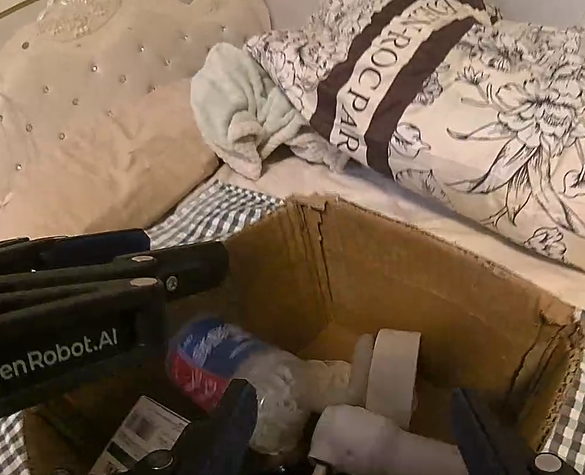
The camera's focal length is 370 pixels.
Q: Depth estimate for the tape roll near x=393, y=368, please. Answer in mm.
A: 229 mm.
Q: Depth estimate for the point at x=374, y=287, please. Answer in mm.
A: 286 mm.
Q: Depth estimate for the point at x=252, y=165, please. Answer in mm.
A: 655 mm.
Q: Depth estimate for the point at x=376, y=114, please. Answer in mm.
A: 447 mm.
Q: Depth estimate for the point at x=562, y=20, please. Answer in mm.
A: 717 mm.
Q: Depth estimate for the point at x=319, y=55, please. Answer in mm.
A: 519 mm.
